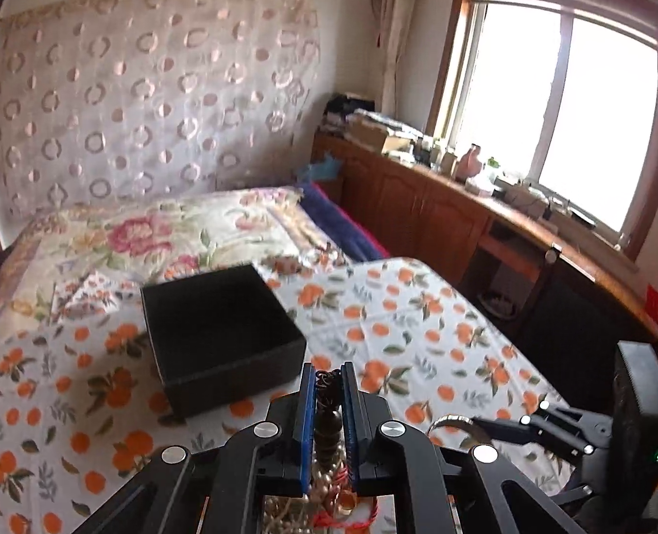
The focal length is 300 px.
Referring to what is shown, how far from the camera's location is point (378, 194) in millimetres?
1777

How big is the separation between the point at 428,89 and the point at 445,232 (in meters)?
1.109

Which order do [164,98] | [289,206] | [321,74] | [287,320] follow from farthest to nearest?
[321,74], [164,98], [289,206], [287,320]

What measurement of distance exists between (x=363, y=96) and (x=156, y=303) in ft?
7.385

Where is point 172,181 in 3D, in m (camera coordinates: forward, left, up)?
(1.810, 1.075, 0.617)

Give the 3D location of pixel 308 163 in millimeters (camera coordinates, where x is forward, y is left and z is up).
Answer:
(2306, 164, 838)

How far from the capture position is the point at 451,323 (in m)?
0.394

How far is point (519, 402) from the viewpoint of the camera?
287mm

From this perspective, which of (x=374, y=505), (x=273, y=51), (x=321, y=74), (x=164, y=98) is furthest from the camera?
(x=321, y=74)

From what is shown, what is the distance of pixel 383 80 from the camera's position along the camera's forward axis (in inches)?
72.50

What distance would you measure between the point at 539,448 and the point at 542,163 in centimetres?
166.0

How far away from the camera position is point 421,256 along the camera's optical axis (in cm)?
158.3

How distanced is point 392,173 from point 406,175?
0.113 meters

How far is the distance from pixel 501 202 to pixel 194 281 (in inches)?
61.00

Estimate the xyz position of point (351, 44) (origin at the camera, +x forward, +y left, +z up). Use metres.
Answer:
(1.873, -0.171, 1.764)

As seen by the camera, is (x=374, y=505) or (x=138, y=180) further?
(x=138, y=180)

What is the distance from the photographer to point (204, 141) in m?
1.791

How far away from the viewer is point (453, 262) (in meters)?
1.419

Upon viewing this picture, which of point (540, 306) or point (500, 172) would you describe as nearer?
point (540, 306)

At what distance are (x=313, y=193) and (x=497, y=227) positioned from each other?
0.904m

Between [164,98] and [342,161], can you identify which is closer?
[164,98]

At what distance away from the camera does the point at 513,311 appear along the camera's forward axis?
1.439 metres

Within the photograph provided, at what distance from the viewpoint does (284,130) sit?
2.031m
